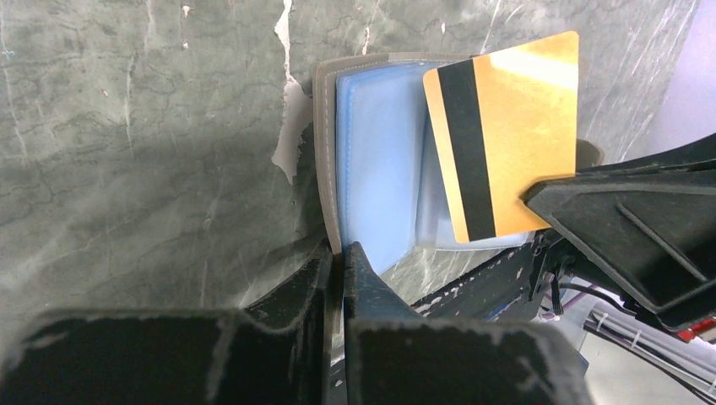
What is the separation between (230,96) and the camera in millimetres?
117

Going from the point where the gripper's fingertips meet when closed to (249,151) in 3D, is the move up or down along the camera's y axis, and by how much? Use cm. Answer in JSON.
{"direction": "up", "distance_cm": 3.6}

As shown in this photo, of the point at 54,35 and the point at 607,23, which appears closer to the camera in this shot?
the point at 54,35

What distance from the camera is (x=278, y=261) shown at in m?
0.153

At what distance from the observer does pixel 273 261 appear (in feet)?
0.497

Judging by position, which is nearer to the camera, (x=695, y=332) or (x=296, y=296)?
(x=296, y=296)

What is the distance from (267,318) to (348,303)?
0.77 inches

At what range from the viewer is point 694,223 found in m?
0.151

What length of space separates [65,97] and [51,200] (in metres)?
0.027

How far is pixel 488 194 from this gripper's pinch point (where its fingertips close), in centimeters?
6.8

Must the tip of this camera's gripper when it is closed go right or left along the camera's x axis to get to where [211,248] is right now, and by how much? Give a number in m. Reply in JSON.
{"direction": "left", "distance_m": 0.046}

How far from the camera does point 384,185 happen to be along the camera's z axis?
0.153 m

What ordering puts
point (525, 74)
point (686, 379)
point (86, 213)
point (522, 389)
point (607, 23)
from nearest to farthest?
point (522, 389) → point (86, 213) → point (525, 74) → point (607, 23) → point (686, 379)

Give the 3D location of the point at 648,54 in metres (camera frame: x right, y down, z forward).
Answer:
(0.317, -0.164, 0.392)

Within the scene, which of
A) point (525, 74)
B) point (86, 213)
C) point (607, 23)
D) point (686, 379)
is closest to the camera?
point (86, 213)

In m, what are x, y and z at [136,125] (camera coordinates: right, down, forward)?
(-0.063, -0.023, 0.103)

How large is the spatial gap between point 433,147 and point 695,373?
0.728 m

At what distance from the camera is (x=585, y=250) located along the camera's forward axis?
0.163 m

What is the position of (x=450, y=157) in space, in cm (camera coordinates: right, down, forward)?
(3.9, -2.0, 15.3)

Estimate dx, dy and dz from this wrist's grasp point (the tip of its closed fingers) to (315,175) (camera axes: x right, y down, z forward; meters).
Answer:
(-0.011, -0.029, 0.001)

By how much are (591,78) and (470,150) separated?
23.5 cm

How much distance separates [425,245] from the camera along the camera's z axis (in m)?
0.194

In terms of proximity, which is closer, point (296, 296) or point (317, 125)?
point (296, 296)

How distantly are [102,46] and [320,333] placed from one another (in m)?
0.090

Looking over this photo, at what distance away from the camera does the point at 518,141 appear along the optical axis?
0.148m

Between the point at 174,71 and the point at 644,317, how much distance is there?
573mm

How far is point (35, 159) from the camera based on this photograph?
0.091m
